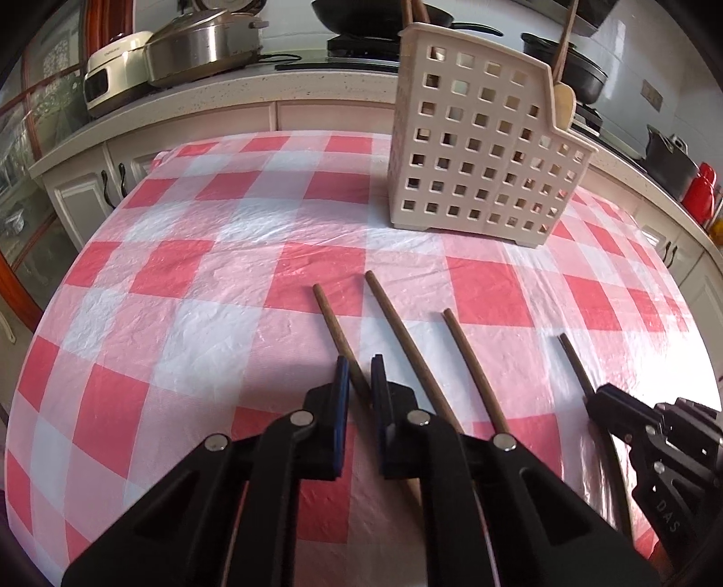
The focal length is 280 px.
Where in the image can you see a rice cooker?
(113, 67)

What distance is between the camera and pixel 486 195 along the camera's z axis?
0.175 meters

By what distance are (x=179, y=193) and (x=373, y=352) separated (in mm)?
255

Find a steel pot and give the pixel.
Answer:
(203, 45)

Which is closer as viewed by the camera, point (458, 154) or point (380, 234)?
point (458, 154)

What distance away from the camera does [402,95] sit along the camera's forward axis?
146 mm

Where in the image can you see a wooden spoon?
[565,99]

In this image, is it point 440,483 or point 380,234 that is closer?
point 440,483

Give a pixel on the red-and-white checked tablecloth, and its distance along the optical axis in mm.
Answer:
(190, 253), 177 mm

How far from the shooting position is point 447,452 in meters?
0.061

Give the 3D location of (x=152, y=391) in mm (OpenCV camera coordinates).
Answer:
(-110, 50, 112)

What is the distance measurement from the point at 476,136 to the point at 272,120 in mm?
314

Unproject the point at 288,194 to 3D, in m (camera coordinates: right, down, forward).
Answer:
(-0.063, -0.090, 0.228)

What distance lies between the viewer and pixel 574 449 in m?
0.103

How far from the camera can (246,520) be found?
3.9cm

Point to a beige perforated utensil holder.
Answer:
[483, 153]

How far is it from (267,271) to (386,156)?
216 mm

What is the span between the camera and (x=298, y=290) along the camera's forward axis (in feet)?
0.531

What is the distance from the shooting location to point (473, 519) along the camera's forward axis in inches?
1.56

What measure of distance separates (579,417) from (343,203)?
9.16 inches

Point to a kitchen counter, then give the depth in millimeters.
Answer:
(271, 90), 278 millimeters

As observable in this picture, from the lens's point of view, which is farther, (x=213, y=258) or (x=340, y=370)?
(x=213, y=258)

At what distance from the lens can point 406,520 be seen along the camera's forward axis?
3.47 inches
